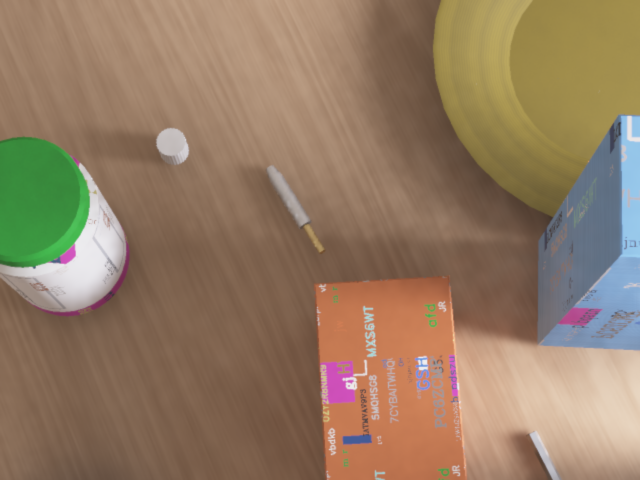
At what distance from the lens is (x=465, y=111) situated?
677 mm

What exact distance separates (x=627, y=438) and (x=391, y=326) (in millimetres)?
153

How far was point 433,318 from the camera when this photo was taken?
59.0cm

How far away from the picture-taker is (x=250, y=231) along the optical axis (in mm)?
679

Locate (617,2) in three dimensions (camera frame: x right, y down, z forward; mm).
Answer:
(168, -134, 707)

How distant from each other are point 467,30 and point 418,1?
3.8 centimetres

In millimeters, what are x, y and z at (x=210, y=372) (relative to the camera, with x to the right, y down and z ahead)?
(-58, 70, 659)

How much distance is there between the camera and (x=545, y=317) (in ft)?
2.10

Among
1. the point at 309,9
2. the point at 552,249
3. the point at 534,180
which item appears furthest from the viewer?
the point at 309,9

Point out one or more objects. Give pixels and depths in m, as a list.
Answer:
- cap [172,146]: 0.675 m
- jar [57,230]: 0.557 m

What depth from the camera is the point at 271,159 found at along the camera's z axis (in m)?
0.69

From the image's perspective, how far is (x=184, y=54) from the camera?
706mm

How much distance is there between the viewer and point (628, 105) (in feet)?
2.27

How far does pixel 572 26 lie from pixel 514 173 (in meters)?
0.10

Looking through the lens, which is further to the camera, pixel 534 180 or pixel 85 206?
pixel 534 180

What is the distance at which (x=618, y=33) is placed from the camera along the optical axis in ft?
2.30

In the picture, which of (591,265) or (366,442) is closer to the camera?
(591,265)

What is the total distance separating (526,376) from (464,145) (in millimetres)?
127
